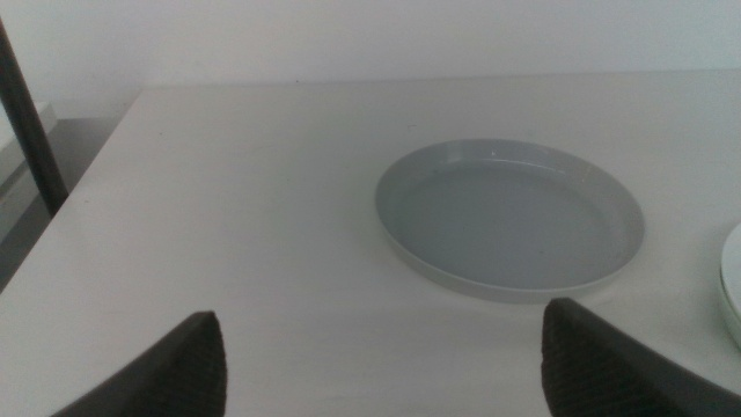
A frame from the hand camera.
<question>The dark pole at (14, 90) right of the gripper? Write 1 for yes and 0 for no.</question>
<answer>0</answer>
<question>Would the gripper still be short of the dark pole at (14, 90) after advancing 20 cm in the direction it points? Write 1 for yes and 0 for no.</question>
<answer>1</answer>
